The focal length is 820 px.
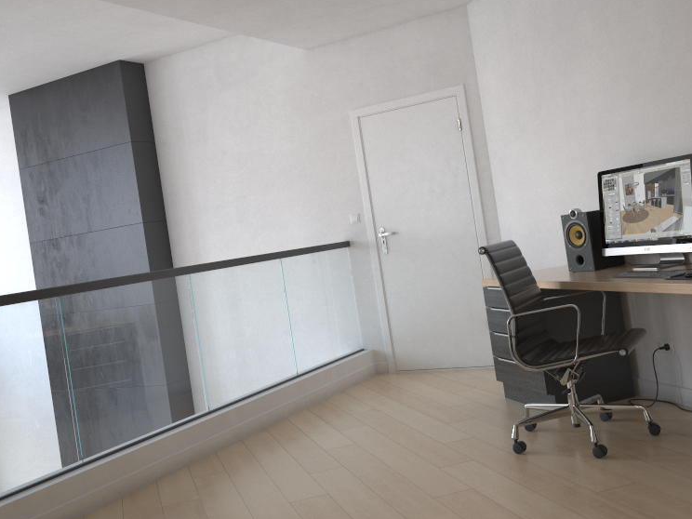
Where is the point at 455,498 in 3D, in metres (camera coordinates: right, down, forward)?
(0.45, 0.98, 3.45)

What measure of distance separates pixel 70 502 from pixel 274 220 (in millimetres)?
3548

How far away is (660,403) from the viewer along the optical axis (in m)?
4.50

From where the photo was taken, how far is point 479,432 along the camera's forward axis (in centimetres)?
442

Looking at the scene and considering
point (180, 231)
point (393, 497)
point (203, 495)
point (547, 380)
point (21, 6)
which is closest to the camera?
point (393, 497)

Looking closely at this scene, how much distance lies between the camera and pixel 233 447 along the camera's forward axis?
4891 millimetres

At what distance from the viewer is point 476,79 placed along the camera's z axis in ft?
19.9

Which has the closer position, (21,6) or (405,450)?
(405,450)

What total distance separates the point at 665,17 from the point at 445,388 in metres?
2.82

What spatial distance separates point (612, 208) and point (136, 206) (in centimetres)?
442

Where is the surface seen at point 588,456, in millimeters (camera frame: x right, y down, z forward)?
(1088, 882, 3755)

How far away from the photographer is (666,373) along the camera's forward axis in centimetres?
450

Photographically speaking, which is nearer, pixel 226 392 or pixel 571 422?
pixel 571 422

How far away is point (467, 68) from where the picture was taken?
6.10 m

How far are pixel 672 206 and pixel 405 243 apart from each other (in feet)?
8.85

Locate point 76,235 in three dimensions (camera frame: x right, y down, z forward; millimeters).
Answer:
(-2543, -224, 7746)

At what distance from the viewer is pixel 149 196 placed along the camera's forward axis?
293 inches

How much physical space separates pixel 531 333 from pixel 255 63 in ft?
12.9

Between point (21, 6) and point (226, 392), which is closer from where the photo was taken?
point (226, 392)

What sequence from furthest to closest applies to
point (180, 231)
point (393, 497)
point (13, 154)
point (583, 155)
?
point (13, 154) → point (180, 231) → point (583, 155) → point (393, 497)

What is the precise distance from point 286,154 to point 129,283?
8.92 feet

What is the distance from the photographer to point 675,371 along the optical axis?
4.42m

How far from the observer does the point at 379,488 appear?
3.72 metres
